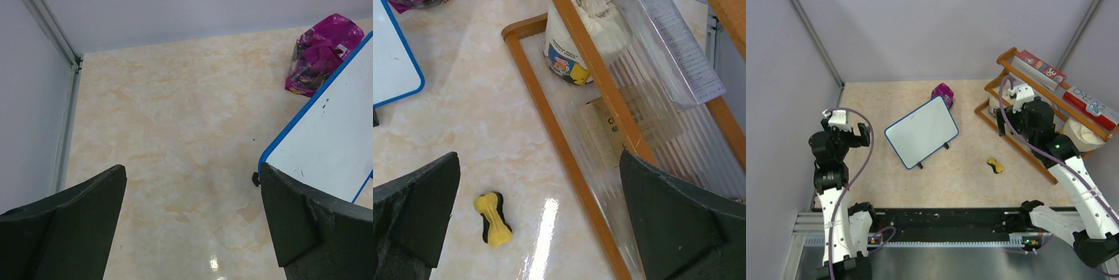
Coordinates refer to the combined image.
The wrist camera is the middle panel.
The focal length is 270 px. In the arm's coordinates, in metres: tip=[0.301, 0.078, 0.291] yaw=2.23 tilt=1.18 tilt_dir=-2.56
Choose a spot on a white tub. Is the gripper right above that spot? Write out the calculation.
White tub: pixel (561, 40)
Where the gripper would land: (512, 185)
Offset right in the image ≈ 0.051 m
Offset up in the image ≈ 0.179 m
Image right, in the arm's axes = (cos(yaw), sin(yaw)) = (cos(2.23), sin(2.23)) = (-0.612, 0.790)
Image up, in the arm's axes = (-sin(yaw), cos(yaw)) = (-0.790, -0.612)
Move = offset right × image right + offset up × image up = 0.051 × (-0.612, 0.790) + 0.179 × (-0.790, -0.612) = (-0.173, -0.069) m
New position = tip + move = (0.301, 0.078) + (-0.173, -0.069) = (0.128, 0.009) m
Length of the move = √((-0.173)² + (-0.069)²) = 0.186 m
Lined up (within 0.02 m)? 0.186 ≥ 0.02, so no
